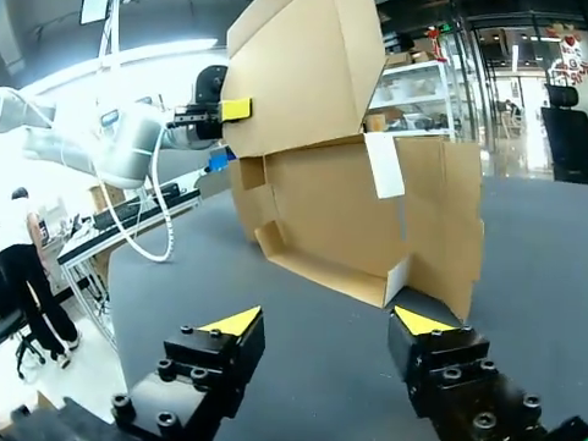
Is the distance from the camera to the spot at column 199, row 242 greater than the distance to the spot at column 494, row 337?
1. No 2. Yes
2
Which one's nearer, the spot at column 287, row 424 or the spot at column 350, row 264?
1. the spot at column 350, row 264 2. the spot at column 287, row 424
2
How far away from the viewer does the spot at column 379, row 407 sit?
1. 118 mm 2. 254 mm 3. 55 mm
1
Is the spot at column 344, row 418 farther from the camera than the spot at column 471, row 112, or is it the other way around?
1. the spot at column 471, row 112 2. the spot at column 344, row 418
1
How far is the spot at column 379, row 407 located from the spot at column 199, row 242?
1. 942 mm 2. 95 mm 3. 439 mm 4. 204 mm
3
